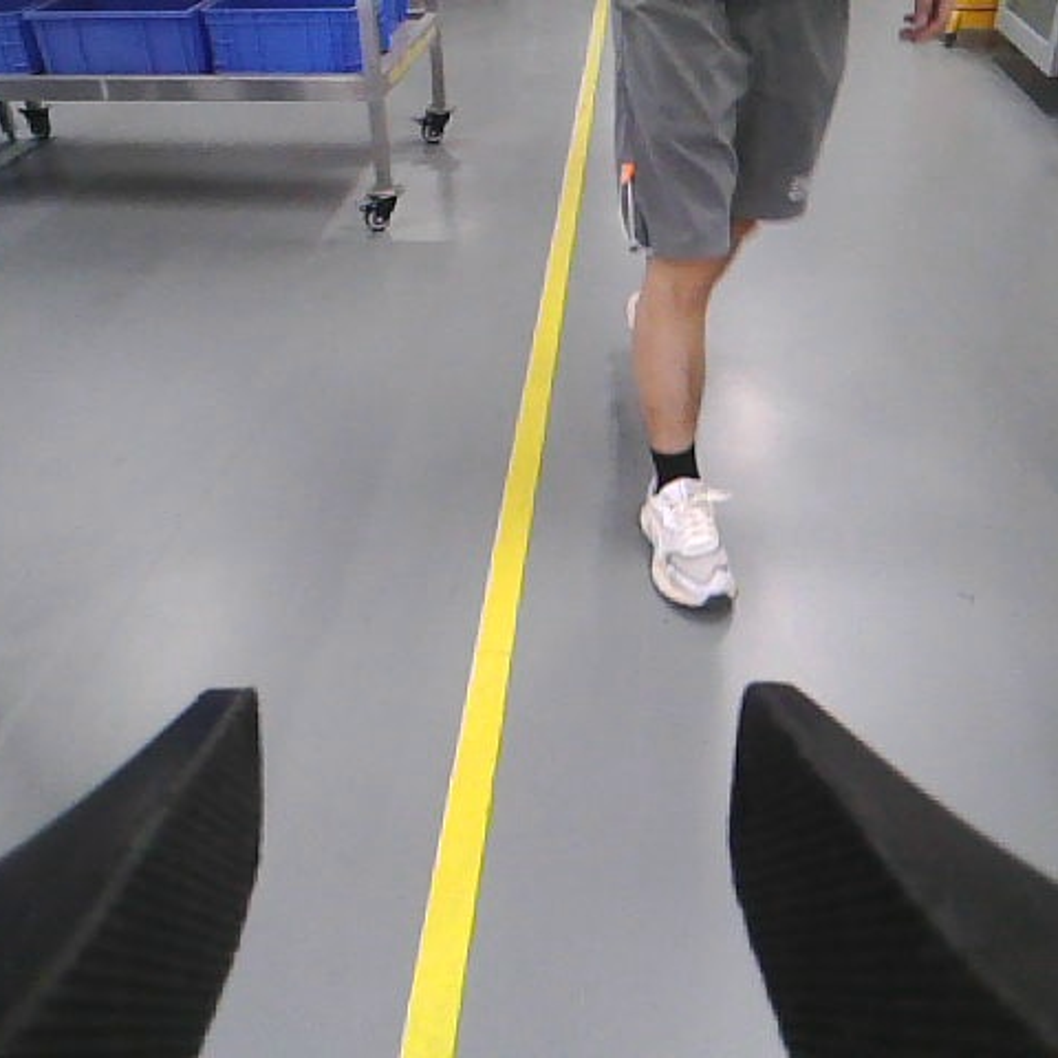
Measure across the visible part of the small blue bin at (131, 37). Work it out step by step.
True size ≈ 45.8 cm
Endpoints: (38, 37), (203, 37)
Size in the image = 203 - 38 = 165 px
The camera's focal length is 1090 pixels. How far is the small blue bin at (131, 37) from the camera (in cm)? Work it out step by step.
Depth = focal length * true size / size in the image = 1090 * 45.8 / 165 = 302.6 cm
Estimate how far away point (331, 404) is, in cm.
221.7
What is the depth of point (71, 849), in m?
0.083
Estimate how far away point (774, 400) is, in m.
2.167
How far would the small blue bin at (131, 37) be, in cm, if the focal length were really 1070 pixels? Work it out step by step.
Depth = focal length * true size / size in the image = 1070 * 45.8 / 165 = 297.0 cm
